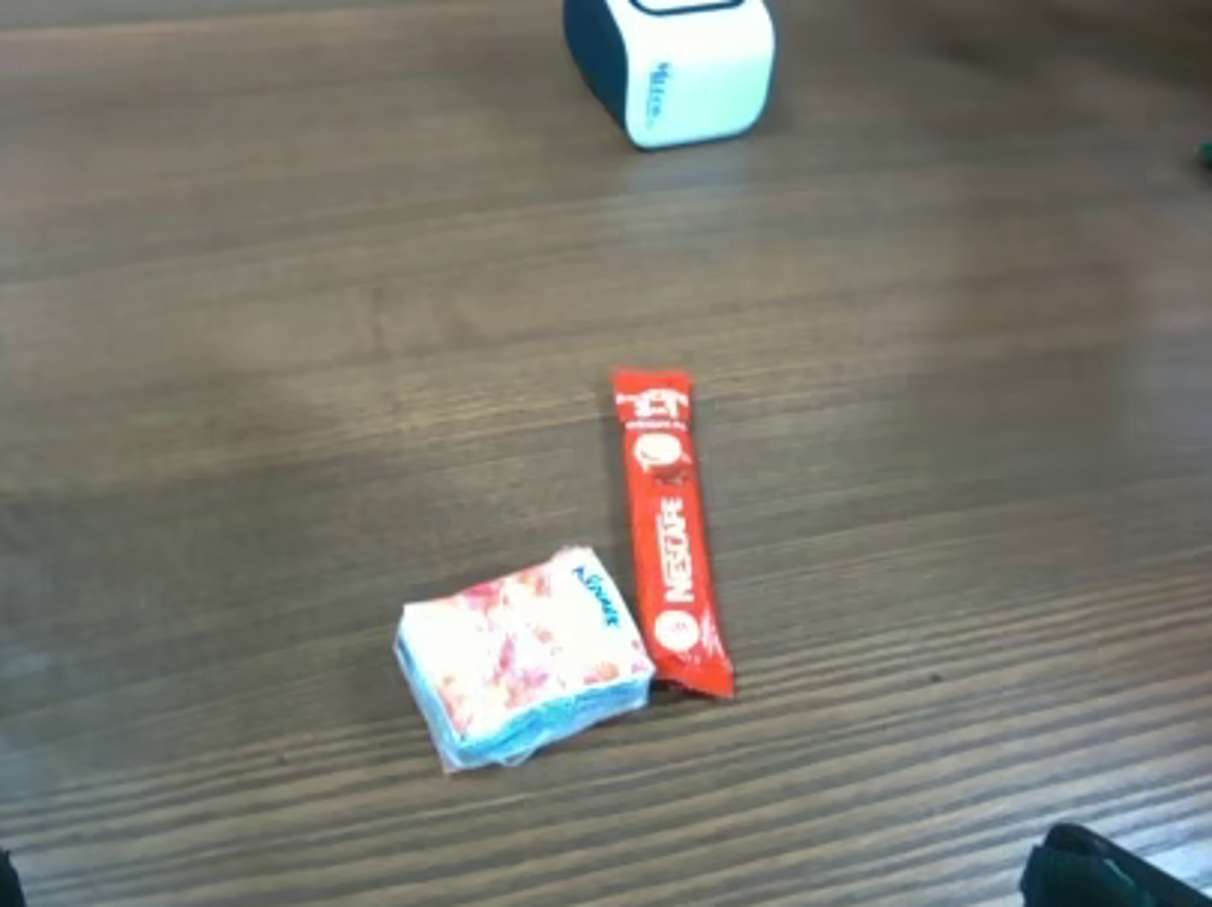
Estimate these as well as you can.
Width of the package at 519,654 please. Approx. 7.1 centimetres.
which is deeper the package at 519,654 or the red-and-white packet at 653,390 The red-and-white packet.
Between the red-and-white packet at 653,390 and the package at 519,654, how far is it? Approx. 15.2 centimetres.
